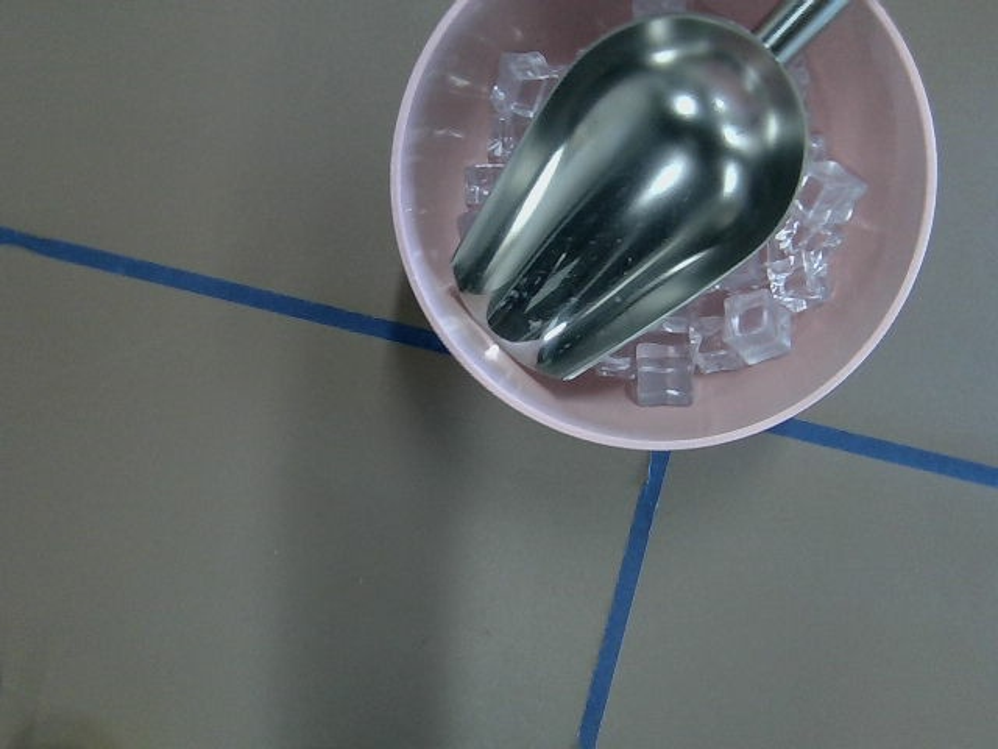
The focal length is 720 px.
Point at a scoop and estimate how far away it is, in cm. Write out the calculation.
Location: (640, 172)
Opposite edges: (552, 93), (766, 236)
Span in pixels = sqrt((766 - 552)^2 + (236 - 93)^2) = 257 px
Real span ≈ 9.6 cm
Distance from the camera = focal length * real span / span in pixels = 720 * 9.6 / 257 = 26.9 cm
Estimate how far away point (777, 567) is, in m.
0.36
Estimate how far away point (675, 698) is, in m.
0.37
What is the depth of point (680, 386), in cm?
31.2
